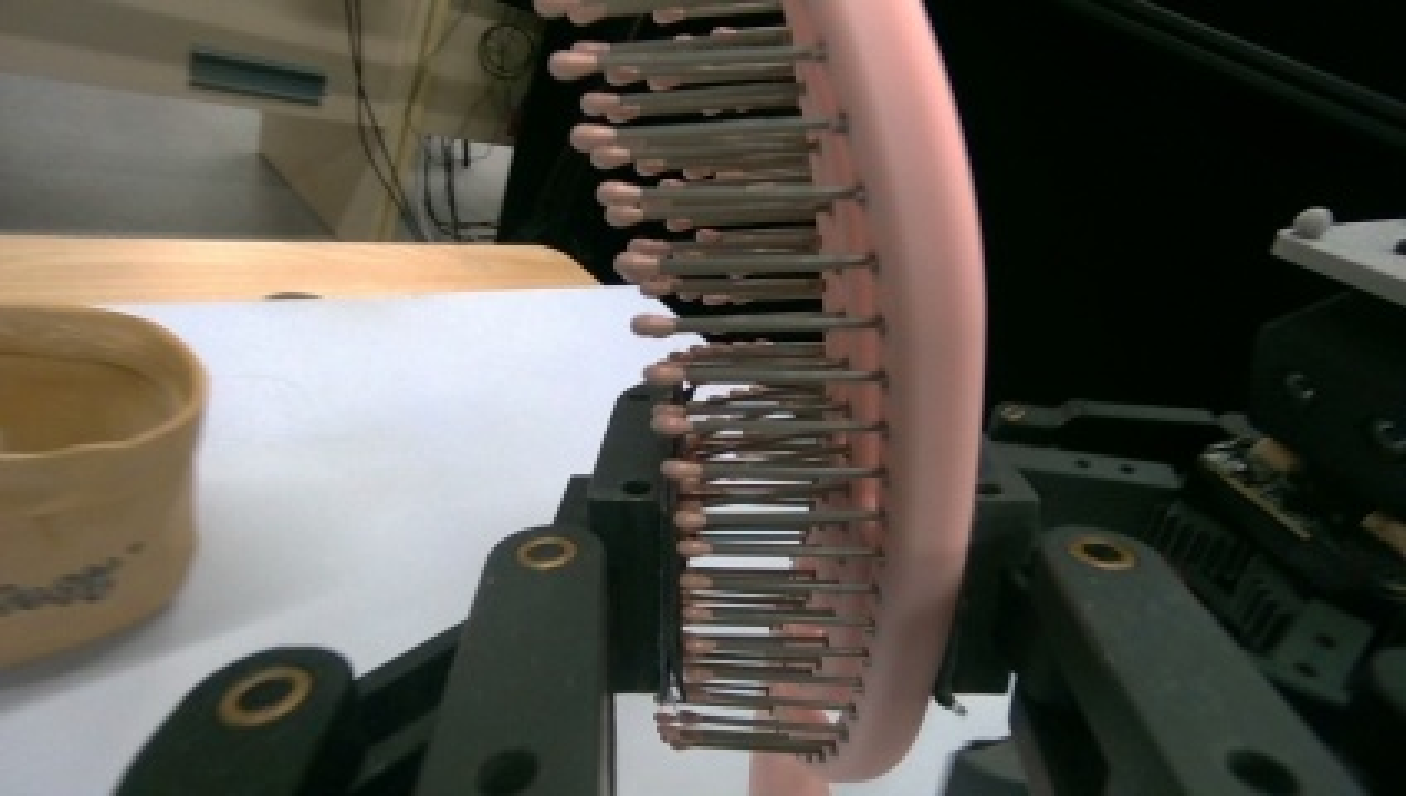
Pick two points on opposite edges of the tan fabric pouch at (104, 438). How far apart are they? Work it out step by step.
True size ≈ 9.2 cm
Opposite edges: (104, 313), (104, 635)
Apparent size = 635 - 313 = 322 px
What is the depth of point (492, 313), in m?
0.457
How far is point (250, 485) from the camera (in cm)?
27.6
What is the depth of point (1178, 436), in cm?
18.1
